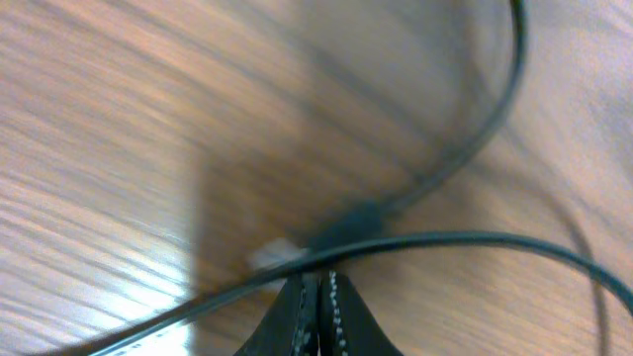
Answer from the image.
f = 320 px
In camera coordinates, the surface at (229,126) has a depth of 10.7 centimetres.
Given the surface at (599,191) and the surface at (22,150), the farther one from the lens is the surface at (599,191).
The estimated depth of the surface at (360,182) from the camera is 11.3 centimetres.
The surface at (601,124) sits 13.0 centimetres from the camera.
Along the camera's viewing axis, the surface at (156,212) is 10.3 centimetres out.
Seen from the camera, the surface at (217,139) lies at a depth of 10.6 centimetres.
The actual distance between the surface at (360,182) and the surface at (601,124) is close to 10.5 centimetres.
